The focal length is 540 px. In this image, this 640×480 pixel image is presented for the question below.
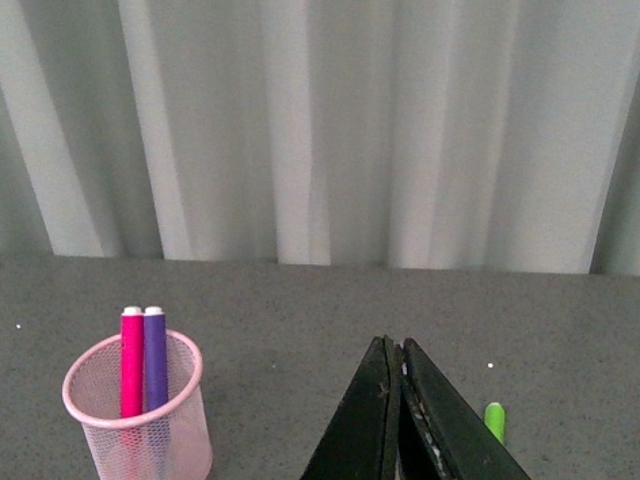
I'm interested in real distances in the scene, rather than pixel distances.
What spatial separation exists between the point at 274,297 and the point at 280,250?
0.305 feet

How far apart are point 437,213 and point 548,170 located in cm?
13.1

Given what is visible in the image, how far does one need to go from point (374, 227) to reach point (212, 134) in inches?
9.05

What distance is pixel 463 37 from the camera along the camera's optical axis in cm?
52.5

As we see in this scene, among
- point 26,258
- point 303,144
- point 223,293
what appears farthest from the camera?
point 26,258

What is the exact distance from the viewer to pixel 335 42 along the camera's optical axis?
1.795 ft

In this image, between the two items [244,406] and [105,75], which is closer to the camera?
[244,406]

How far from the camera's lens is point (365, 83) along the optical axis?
0.59 m

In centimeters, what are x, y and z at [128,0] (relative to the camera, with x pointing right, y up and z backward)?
(-18.0, 22.5, -50.7)

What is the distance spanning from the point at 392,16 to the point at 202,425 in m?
0.43

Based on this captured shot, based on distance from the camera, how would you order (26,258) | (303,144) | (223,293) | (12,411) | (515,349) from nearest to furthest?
(12,411) → (515,349) → (303,144) → (223,293) → (26,258)

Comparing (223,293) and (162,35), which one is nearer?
(162,35)

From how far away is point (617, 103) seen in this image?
530mm

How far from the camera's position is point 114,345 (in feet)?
1.27

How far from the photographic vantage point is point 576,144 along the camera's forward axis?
1.855 feet

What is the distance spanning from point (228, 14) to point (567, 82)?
0.36 m

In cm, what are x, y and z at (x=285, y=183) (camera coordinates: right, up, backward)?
(-3.9, 6.4, -61.8)

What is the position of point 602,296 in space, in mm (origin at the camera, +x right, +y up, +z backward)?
(316, -63, -592)

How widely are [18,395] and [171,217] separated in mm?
245

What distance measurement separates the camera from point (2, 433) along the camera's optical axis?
0.45m

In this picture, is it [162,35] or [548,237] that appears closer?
[162,35]

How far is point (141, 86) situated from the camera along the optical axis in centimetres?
55.1

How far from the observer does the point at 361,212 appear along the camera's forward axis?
0.67 metres
